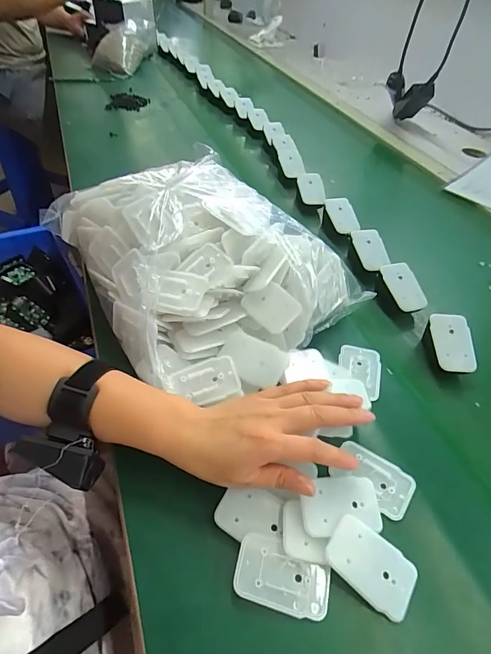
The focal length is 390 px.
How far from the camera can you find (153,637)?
0.897 ft

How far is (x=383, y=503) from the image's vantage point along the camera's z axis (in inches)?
12.96

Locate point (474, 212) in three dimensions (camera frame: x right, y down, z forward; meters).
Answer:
(0.390, -0.195, 0.659)

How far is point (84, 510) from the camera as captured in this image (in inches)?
15.97

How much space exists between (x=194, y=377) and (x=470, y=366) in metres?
0.292

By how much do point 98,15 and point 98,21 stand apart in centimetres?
1.4

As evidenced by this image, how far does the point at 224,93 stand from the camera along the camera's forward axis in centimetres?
88.0

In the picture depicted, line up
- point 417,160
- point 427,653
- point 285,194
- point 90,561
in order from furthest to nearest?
point 417,160 → point 285,194 → point 90,561 → point 427,653

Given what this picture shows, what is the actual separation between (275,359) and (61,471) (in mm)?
210

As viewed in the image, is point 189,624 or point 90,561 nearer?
point 189,624

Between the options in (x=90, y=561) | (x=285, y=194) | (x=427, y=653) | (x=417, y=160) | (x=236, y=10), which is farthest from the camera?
(x=236, y=10)

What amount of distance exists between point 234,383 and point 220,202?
204 mm

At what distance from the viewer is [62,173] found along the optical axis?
1.219 metres

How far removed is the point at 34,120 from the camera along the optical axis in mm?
1086

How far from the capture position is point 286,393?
1.110 feet

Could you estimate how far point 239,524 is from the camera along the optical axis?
1.013ft

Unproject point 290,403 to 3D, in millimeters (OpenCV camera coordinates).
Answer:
(38, 65, 327)

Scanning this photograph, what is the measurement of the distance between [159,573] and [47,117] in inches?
45.93

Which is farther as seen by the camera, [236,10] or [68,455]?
[236,10]

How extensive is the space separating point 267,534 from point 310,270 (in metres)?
0.259

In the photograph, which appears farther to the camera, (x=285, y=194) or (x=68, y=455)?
(x=285, y=194)

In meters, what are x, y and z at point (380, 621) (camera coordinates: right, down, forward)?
(0.096, 0.211, 0.277)

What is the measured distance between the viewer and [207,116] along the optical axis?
91.9 centimetres
